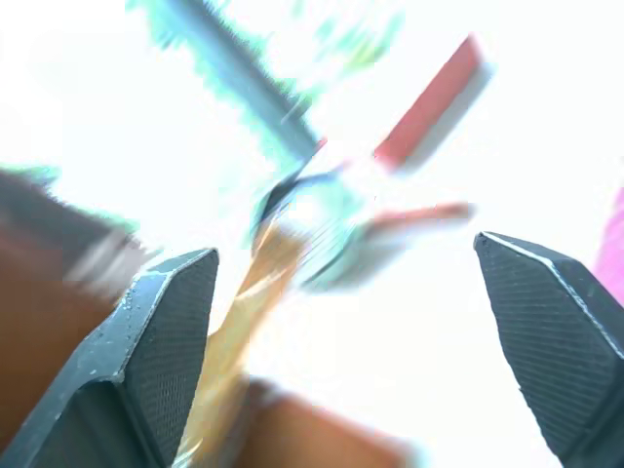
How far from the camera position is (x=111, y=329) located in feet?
0.212

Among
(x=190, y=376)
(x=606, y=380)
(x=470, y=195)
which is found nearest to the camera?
(x=606, y=380)

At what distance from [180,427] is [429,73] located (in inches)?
20.48

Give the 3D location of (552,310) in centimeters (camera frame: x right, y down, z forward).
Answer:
(4.6, 1.4, 7.2)

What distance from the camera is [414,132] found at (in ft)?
1.588

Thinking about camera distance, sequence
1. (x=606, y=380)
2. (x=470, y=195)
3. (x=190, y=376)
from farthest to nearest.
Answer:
(x=470, y=195) > (x=190, y=376) > (x=606, y=380)

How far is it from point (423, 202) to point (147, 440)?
387mm

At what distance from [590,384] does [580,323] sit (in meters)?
0.010

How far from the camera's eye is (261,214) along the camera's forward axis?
410 millimetres

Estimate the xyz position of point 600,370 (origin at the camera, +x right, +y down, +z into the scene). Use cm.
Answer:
(4.7, 2.2, 6.2)

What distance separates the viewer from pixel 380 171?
489mm

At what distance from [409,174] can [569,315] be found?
1.338ft

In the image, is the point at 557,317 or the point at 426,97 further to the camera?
the point at 426,97

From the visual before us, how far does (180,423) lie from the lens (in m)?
0.076

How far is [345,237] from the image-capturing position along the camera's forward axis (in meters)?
0.401

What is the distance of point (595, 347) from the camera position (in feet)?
0.204

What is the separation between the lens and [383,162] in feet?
1.566

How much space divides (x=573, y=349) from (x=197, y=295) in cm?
7.7

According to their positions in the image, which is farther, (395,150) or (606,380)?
(395,150)

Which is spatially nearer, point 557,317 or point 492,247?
point 557,317

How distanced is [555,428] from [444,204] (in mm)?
341

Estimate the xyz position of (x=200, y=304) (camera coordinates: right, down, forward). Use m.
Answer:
(-0.026, 0.016, 0.091)

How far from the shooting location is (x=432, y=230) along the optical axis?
0.383 meters
